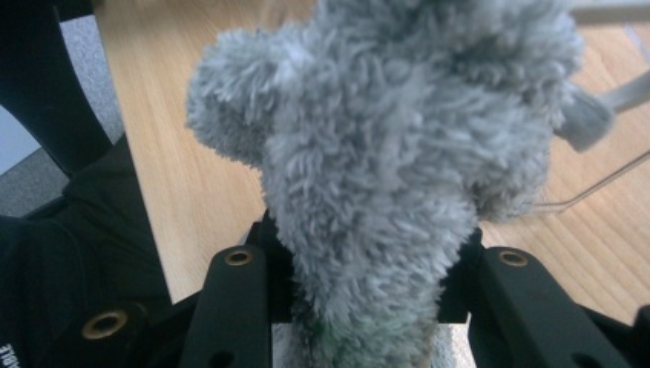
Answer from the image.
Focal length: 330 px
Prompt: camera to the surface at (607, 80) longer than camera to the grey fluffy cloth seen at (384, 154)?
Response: Yes.

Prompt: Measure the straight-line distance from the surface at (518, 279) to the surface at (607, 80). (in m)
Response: 0.253

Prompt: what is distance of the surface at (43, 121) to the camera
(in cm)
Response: 36.5

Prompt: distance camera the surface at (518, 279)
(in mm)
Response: 64

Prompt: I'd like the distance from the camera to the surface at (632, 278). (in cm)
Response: 17.1

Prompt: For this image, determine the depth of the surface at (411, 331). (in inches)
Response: 2.8

